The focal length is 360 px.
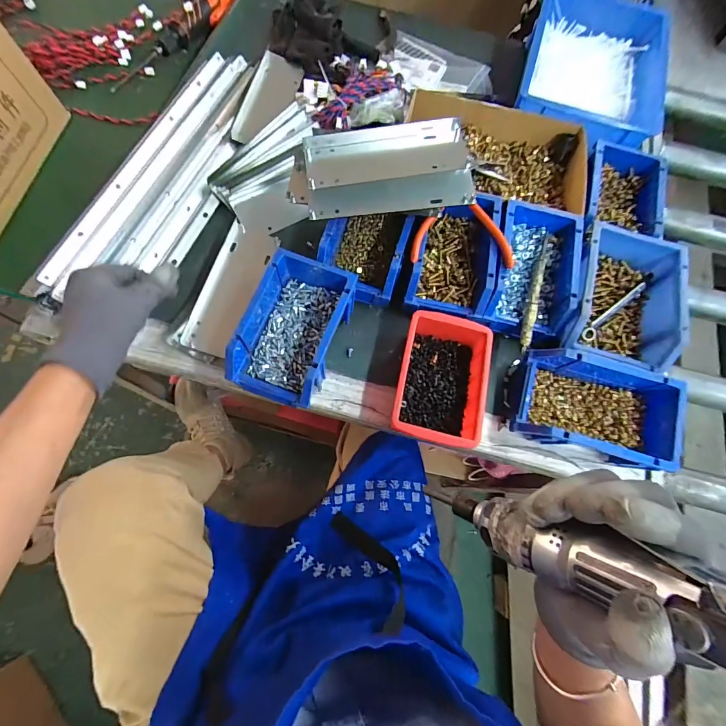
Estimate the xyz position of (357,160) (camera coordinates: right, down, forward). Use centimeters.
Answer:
(-0.6, -22.8, 40.7)

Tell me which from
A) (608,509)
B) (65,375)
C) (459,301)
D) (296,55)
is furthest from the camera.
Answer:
(296,55)

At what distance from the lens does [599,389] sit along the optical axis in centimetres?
44.0

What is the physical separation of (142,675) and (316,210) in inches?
20.68

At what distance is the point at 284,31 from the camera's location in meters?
0.63

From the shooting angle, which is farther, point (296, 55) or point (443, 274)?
point (296, 55)

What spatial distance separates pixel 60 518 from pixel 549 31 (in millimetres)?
995

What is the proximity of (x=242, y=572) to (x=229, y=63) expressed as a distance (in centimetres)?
76.5

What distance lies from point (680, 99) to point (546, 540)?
35.83 inches

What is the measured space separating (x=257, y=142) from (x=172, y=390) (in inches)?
21.09

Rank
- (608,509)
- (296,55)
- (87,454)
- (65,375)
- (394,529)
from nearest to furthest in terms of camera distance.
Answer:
(608,509)
(65,375)
(394,529)
(296,55)
(87,454)

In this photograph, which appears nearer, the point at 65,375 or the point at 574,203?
the point at 65,375

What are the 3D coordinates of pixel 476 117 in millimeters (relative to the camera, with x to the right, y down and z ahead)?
(173, -375, 551)

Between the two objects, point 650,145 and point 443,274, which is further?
point 650,145

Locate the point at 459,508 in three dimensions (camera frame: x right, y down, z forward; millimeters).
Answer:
(80, 121, 299)

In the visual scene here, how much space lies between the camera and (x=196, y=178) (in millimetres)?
507

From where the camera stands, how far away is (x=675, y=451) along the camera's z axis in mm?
376

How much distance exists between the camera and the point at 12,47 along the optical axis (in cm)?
52.0

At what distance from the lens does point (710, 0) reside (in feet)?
2.58

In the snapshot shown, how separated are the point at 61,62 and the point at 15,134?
0.749 feet

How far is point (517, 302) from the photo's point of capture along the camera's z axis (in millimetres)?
466

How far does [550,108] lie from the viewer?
1.736 feet

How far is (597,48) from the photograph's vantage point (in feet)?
2.02
